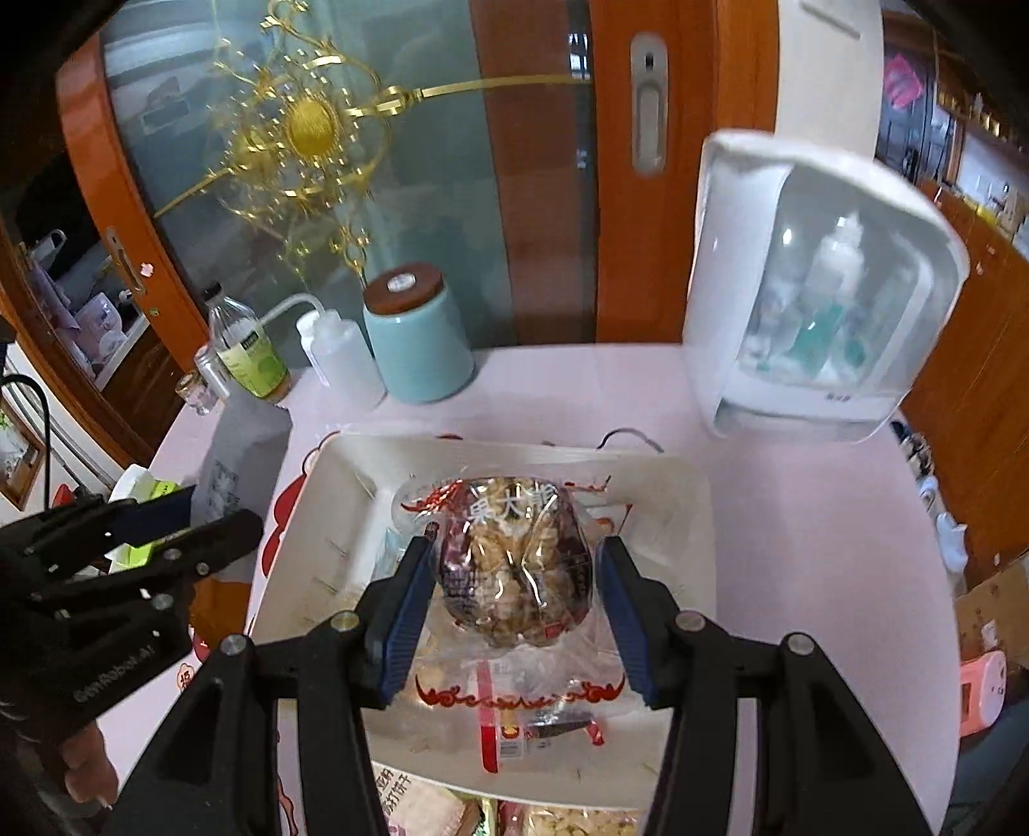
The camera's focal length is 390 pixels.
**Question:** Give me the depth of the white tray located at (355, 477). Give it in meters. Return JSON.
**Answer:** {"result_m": 0.353}

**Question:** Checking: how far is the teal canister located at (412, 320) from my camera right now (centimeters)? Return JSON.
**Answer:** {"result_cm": 36.5}

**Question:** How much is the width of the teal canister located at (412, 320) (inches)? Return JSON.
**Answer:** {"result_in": 4.0}

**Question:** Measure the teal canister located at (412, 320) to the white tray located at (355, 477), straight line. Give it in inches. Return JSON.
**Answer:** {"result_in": 6.4}

